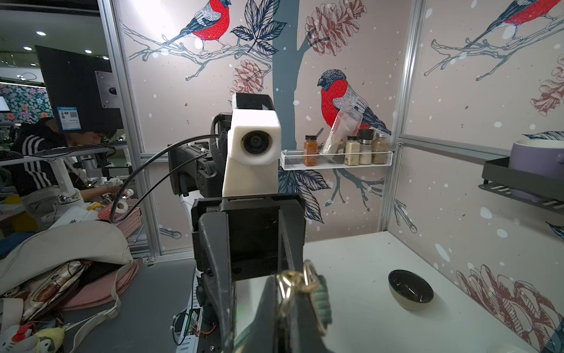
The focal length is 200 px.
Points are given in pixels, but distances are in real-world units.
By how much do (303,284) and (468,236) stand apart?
848mm

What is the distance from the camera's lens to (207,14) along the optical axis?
0.620 m

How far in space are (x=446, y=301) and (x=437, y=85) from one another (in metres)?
0.668

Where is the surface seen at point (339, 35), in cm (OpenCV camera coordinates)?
(20.5, -47.5, 72.3)

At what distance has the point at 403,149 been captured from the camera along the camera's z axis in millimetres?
871

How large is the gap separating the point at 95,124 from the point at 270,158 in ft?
2.727

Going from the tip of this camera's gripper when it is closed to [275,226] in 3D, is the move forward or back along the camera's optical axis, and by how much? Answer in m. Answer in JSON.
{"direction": "forward", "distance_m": 0.082}

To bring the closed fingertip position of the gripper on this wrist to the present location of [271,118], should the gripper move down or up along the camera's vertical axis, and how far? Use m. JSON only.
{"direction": "up", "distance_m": 0.087}

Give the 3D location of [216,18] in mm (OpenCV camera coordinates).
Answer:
(-211, -463, 630)

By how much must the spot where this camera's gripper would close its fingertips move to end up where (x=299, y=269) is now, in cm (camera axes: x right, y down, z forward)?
(1.0, 0.7, 3.4)

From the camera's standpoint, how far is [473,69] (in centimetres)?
60.5

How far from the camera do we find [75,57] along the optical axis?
0.608m

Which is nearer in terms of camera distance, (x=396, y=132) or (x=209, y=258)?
(x=209, y=258)

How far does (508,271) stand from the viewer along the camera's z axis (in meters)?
0.562

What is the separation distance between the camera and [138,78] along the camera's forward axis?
620mm

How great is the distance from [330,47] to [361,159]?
0.405 m

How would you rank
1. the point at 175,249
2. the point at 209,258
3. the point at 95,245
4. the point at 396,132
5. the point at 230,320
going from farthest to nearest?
the point at 396,132, the point at 175,249, the point at 95,245, the point at 209,258, the point at 230,320

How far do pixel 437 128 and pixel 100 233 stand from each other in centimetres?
122.6

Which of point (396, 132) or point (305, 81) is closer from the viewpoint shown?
point (305, 81)

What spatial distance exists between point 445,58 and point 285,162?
644mm

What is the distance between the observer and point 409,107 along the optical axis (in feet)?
2.702

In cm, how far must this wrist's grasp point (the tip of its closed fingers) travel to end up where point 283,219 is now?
6.9

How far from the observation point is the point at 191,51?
2.088 feet

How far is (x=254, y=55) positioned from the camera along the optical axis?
2.245 feet

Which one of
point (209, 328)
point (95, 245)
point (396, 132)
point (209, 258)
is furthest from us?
point (396, 132)

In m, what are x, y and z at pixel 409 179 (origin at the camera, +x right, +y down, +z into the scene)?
(0.550, 0.020, 0.857)

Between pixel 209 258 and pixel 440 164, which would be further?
pixel 440 164
